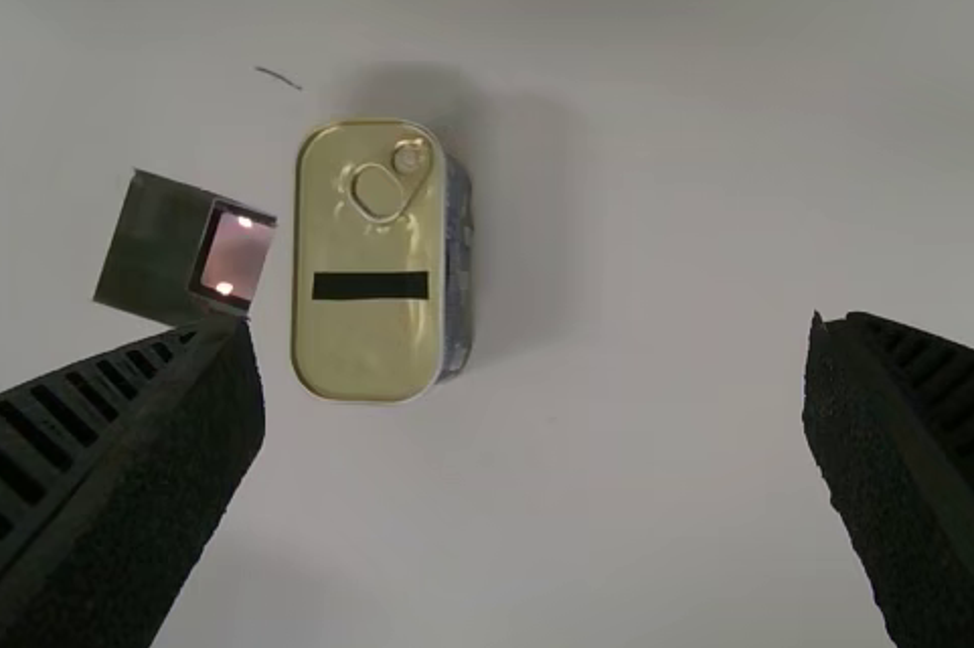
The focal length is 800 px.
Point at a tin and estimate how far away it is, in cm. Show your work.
Location: (371, 290)
Edge pixels: (380, 402), (385, 120)
Size in pixels = √((385 - 380)² + (402 - 120)²) = 282 px
Actual size ≈ 10.0 cm
Distance from the camera = focal length · actual size / size in pixels = 800 · 10.0 / 282 = 28.4 cm
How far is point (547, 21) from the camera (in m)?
0.33
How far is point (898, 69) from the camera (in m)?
0.31
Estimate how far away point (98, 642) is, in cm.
7.4
